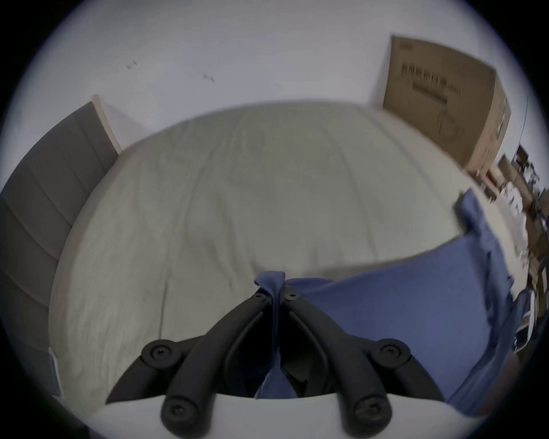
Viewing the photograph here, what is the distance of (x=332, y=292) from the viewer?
0.15 m

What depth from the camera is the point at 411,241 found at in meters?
0.18

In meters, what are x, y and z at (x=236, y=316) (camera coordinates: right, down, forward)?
(-0.018, 0.046, 0.069)

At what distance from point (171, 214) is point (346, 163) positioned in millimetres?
329

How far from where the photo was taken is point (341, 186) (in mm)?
247

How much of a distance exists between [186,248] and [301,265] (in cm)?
15.0

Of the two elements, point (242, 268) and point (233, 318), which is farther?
point (242, 268)

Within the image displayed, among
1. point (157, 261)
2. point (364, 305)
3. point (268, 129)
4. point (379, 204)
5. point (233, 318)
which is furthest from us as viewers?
point (268, 129)

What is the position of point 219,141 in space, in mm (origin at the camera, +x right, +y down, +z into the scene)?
(-142, -203, 373)

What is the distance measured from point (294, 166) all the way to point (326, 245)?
0.530ft

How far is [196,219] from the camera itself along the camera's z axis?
22.3 cm

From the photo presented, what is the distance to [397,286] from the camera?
146 millimetres

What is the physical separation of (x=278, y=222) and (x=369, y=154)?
0.28m

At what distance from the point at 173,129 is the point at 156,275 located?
62.0cm

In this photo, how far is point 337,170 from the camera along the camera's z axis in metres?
0.27

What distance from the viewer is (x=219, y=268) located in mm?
177

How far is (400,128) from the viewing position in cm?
46.0

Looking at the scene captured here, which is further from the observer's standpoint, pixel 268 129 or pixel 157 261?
pixel 268 129

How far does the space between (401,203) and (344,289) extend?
0.19 metres

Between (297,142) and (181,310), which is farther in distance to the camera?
(297,142)

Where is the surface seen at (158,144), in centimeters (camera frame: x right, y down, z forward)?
(-40.8, -26.6, 43.8)

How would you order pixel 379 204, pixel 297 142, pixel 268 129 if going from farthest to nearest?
pixel 268 129 > pixel 297 142 > pixel 379 204

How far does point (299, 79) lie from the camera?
0.55 metres
